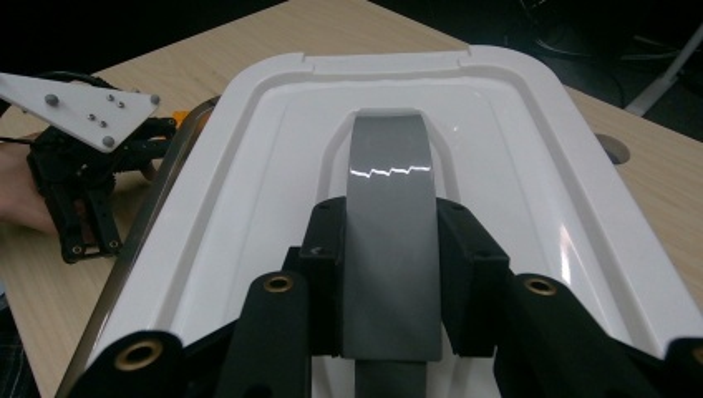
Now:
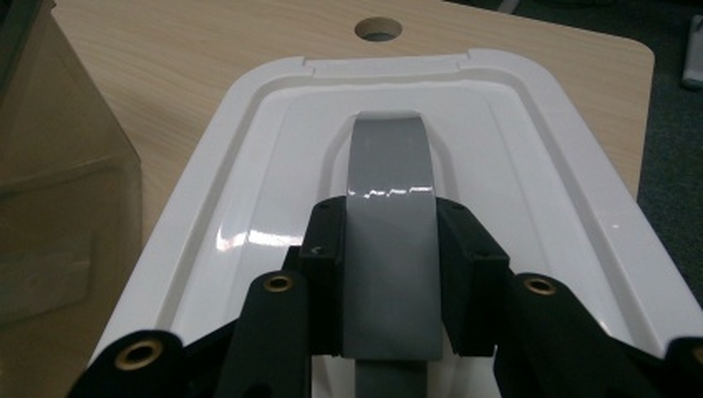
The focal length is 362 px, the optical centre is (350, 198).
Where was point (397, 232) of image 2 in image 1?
moved
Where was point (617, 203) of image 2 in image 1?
moved
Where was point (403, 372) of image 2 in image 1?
moved
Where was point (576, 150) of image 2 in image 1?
moved
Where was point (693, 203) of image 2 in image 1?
out of view
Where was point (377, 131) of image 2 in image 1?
moved
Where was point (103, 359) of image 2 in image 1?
on the gripper
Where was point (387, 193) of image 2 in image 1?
moved
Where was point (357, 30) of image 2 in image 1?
hidden
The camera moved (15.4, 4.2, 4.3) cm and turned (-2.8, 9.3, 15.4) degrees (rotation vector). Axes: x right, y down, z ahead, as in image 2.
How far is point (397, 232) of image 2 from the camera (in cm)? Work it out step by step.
In image 1: it moved, so can't triangulate
Depth by eye ~ 8.8 cm
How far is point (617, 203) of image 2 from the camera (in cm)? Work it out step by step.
In image 1: it moved, so can't triangulate
Depth by eye ~ 10.6 cm
